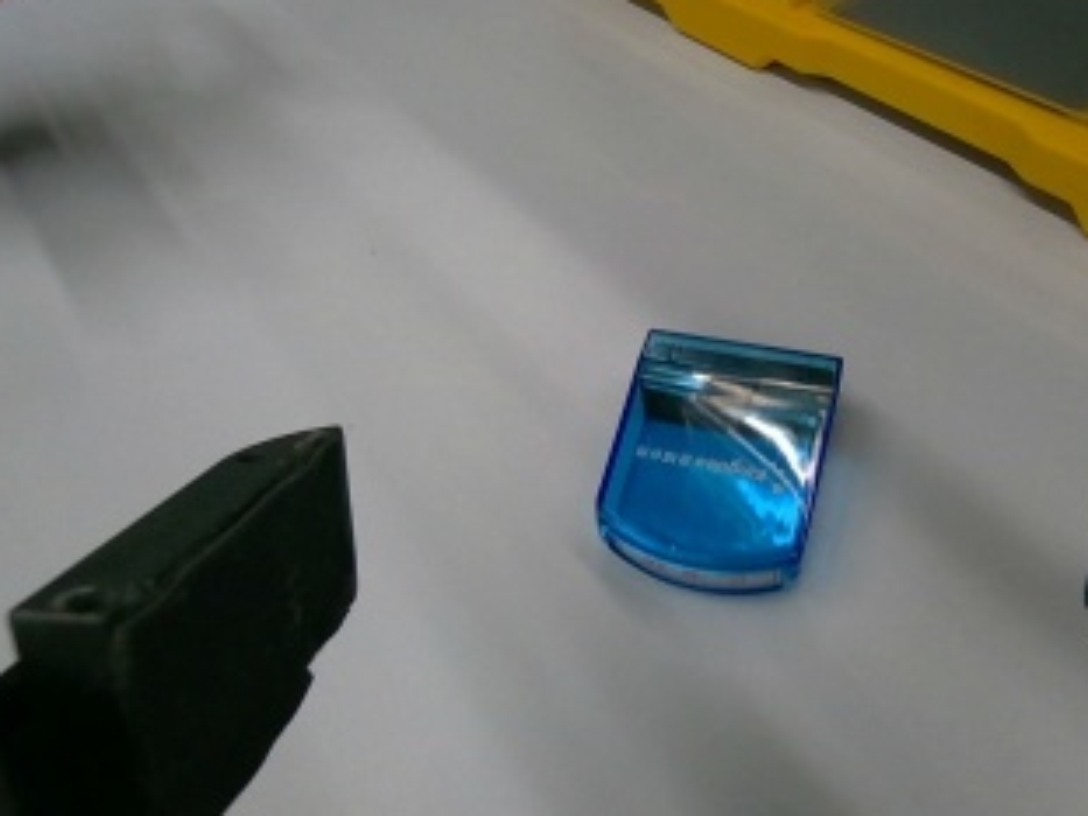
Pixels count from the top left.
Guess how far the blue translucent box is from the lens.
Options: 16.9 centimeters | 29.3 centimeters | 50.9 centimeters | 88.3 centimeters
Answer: 16.9 centimeters
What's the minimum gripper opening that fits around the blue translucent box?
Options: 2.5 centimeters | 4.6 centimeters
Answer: 4.6 centimeters
